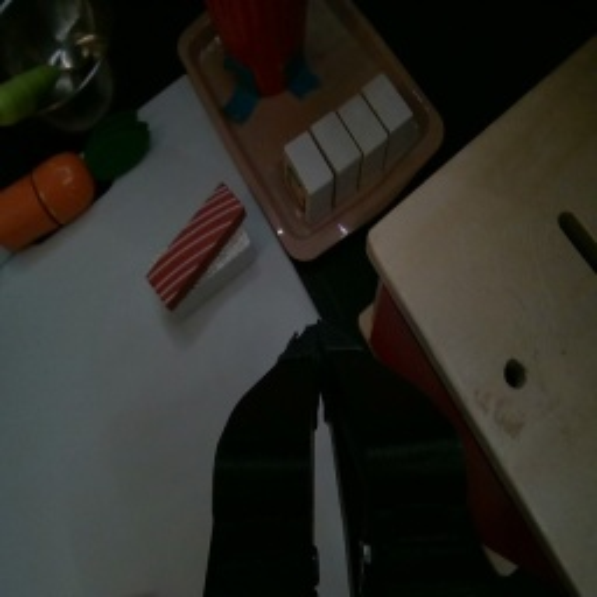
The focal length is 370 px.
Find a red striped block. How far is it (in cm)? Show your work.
Location: (192, 253)
Edge pixels: (180, 234), (211, 259)
Span in the image = √((211 − 180)² + (259 − 234)²) = 40 px
Physical span ≈ 2.8 cm
Distance from the camera = focal length × physical span ÷ span in the image = 370 × 2.8 ÷ 40 = 25.9 cm
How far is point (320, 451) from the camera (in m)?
0.25
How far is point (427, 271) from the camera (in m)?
0.17
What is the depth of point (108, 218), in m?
0.33
